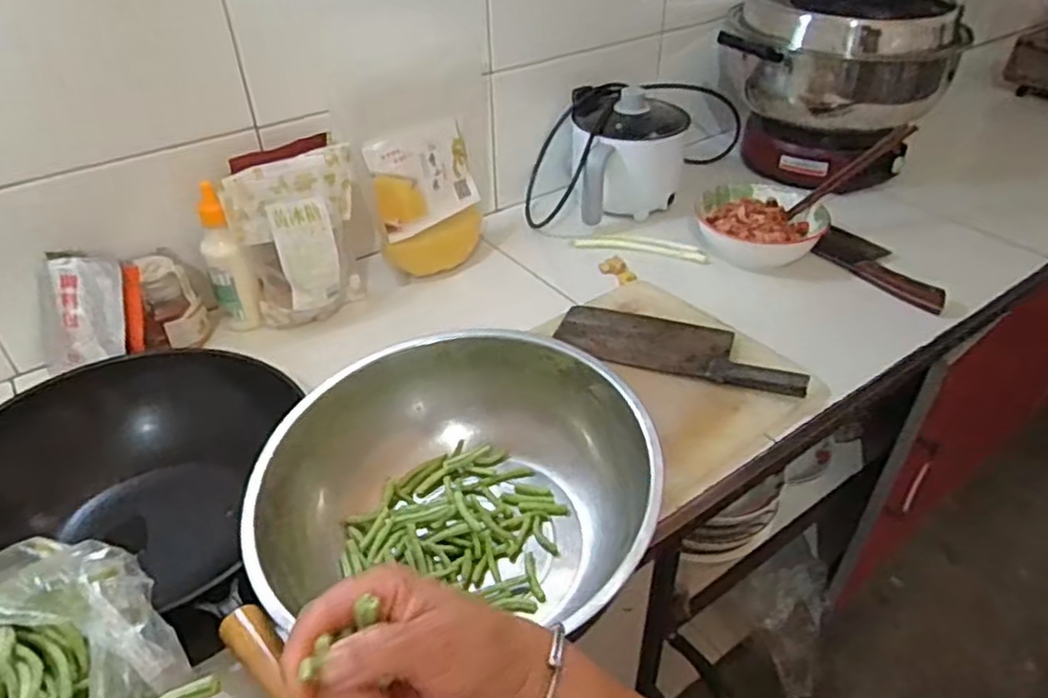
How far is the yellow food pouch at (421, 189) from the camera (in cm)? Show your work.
Edges: (410, 127), (443, 273)
Real size ≈ 19.5 cm
Size in pixels = √((443 - 410)² + (273 - 127)²) = 150 px
Focal length ≈ 720 px
Depth = focal length × real size / size in pixels = 720 × 19.5 / 150 = 93.6 cm
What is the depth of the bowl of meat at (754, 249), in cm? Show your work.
Edges: (697, 207), (827, 231)
Real size ≈ 18.5 cm
Size in pixels = √((827 - 697)² + (231 - 207)²) = 132 px
Depth = focal length × real size / size in pixels = 720 × 18.5 / 132 = 100.9 cm
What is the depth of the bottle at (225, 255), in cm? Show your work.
Edges: (200, 183), (249, 330)
Real size ≈ 17.8 cm
Size in pixels = √((249 - 200)² + (330 - 183)²) = 155 px
Depth = focal length × real size / size in pixels = 720 × 17.8 / 155 = 82.7 cm
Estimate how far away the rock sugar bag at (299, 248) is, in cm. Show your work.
Edges: (278, 160), (323, 319)
Real size ≈ 19.3 cm
Size in pixels = √((323 - 278)² + (319 - 160)²) = 165 px
Depth = focal length × real size / size in pixels = 720 × 19.3 / 165 = 84.2 cm
